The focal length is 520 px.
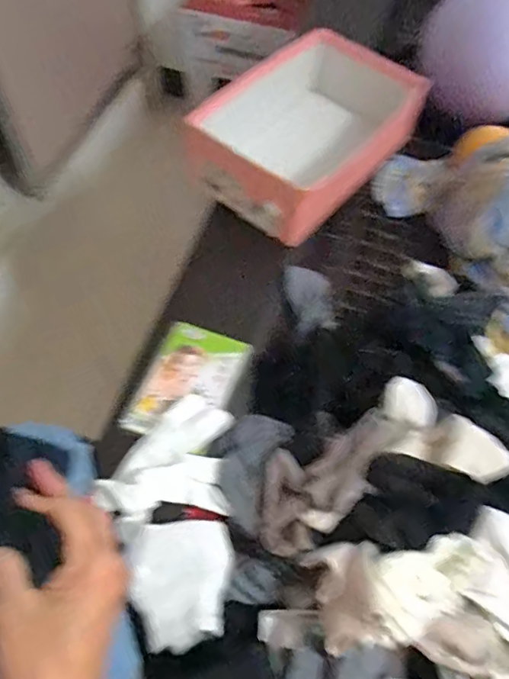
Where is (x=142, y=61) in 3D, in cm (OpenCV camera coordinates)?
(-29.8, -74.1, 137.7)

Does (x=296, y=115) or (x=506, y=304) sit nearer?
(x=506, y=304)

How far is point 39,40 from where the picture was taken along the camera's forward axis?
4.153 feet

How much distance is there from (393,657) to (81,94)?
151.9 cm

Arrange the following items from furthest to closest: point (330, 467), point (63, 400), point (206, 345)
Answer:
point (63, 400) > point (206, 345) > point (330, 467)

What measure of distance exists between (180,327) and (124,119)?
1.151m

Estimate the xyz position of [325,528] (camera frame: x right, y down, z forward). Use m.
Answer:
(0.060, 0.160, 0.437)

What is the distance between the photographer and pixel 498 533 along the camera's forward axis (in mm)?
438

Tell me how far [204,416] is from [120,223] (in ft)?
2.733

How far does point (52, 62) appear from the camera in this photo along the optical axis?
1.339 metres

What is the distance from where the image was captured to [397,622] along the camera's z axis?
1.347ft

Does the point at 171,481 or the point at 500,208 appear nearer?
the point at 171,481

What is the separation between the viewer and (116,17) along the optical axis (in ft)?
4.211

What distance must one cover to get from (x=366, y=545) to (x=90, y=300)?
0.961 meters

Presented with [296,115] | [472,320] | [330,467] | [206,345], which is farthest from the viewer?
[296,115]

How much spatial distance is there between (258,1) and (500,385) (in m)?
1.112

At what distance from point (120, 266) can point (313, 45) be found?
708mm

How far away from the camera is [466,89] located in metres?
0.826

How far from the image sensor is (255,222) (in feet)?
2.119

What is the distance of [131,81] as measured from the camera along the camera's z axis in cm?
142.3

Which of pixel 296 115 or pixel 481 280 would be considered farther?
pixel 296 115

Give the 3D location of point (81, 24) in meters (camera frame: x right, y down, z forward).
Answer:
(-0.431, -0.786, 1.288)

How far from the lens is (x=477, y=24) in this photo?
2.531 feet
